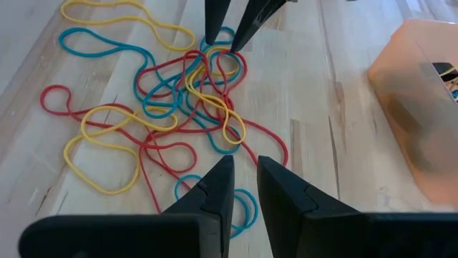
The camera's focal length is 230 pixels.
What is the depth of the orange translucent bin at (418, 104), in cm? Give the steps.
Actual span: about 15.8 cm
Edge pixels: (412, 19), (412, 173)
Span in the image = 173 - 19 = 154 px
Depth = focal length * actual span / span in the image = 230 * 15.8 / 154 = 23.6 cm
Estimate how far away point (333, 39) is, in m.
0.31
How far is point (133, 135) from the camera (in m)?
0.20
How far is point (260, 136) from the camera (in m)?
0.22
